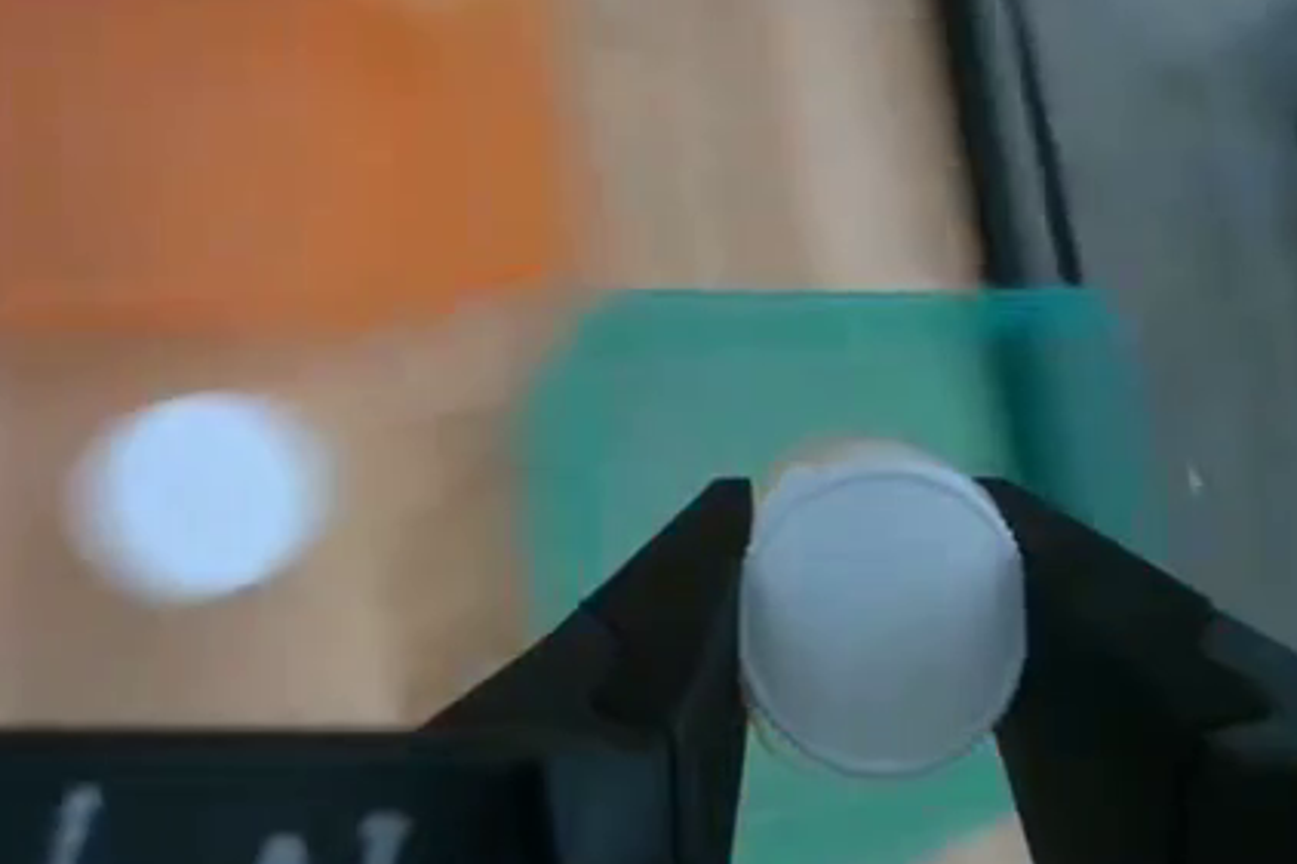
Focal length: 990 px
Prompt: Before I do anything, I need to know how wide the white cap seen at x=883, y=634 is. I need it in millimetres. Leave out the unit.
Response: 24

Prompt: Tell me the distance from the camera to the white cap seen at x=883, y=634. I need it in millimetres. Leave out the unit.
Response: 82

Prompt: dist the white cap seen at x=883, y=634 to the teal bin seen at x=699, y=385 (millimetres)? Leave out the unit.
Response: 297

